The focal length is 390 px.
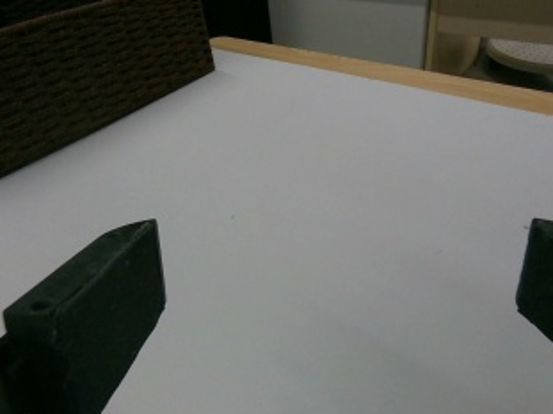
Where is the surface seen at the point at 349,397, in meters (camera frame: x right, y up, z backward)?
(0.037, -0.097, -0.193)

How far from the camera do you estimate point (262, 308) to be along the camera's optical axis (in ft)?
0.796

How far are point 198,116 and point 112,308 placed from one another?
409 mm

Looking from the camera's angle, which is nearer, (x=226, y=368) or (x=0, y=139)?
(x=226, y=368)

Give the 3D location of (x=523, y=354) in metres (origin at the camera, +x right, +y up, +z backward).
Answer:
(0.130, -0.078, -0.192)

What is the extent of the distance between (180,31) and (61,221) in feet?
0.955

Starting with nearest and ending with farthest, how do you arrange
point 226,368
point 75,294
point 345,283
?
1. point 75,294
2. point 226,368
3. point 345,283

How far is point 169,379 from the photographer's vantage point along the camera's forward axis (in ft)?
0.714

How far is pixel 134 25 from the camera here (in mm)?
458

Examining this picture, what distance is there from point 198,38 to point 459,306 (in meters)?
0.468

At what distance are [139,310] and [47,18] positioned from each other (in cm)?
42.1

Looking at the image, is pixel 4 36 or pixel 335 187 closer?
pixel 335 187

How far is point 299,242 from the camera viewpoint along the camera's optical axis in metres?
0.281

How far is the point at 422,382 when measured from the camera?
191mm

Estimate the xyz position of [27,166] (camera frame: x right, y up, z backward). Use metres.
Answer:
(-0.263, 0.043, -0.429)

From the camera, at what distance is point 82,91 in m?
0.441

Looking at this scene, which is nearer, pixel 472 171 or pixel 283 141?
pixel 472 171

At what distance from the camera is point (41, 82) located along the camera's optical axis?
1.348ft

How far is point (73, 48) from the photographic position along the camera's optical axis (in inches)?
16.58

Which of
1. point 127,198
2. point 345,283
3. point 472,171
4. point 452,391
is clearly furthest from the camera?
point 127,198

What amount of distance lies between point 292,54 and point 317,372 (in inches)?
20.55

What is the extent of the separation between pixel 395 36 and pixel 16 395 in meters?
1.561

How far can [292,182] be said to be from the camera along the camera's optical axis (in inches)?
13.23
